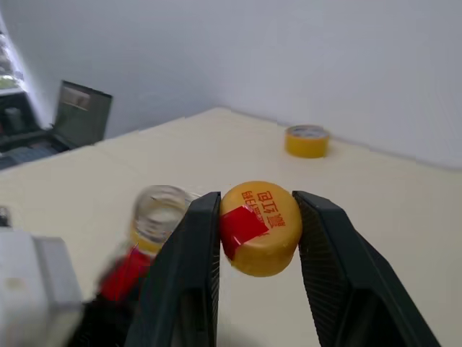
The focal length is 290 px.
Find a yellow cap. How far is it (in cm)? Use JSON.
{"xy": [260, 226], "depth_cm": 8.3}
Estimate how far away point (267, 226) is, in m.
0.083
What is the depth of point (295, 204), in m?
0.092
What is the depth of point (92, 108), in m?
0.873
